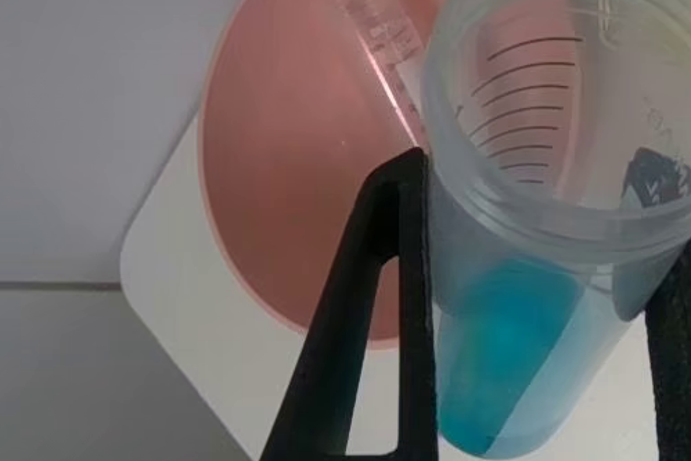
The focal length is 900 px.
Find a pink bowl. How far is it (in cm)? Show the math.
Pixel: (301, 130)
Endpoints: (224, 35), (398, 126)
Size in the image = √((398 - 224)² + (126 - 35)²) = 196 px
Real size ≈ 7.6 cm
Depth = focal length × real size / size in the image = 900 × 7.6 / 196 = 34.9 cm
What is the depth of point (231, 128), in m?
0.335
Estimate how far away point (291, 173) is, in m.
0.351
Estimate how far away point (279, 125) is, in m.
0.349
